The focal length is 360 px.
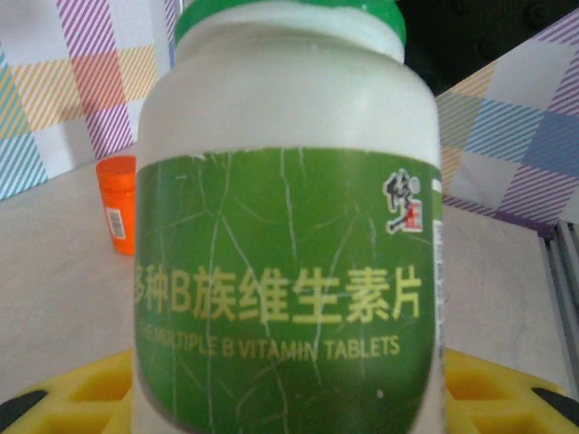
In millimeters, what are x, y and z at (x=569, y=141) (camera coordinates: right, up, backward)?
(426, 115, -526)

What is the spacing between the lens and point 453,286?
430 millimetres

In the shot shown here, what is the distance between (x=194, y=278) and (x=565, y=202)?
694 mm

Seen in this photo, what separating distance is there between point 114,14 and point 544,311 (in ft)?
2.442

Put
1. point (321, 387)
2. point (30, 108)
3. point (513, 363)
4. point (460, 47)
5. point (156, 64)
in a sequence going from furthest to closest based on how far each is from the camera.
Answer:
point (156, 64) → point (30, 108) → point (513, 363) → point (460, 47) → point (321, 387)

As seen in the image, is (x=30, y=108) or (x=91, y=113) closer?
(x=30, y=108)

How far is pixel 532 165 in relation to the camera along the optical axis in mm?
563

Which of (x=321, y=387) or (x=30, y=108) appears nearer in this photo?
(x=321, y=387)

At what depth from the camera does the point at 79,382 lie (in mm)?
67

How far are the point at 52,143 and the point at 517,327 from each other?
26.44 inches

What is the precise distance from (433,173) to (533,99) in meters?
0.601

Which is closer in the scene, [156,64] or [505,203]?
[505,203]

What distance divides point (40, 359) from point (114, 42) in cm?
50.6

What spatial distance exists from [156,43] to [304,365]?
0.752 metres

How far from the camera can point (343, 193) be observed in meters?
0.051

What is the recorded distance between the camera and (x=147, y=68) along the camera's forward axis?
26.10 inches

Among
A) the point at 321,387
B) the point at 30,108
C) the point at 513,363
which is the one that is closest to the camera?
the point at 321,387

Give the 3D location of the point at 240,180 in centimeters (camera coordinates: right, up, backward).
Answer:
(-0.6, 0.5, -5.2)

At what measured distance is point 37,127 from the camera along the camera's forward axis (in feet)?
1.682

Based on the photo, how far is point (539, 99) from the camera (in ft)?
1.701

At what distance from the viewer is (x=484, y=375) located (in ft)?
0.218

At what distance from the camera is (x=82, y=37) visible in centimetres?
53.5

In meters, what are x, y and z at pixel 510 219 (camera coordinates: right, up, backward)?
(0.395, -0.002, -0.614)
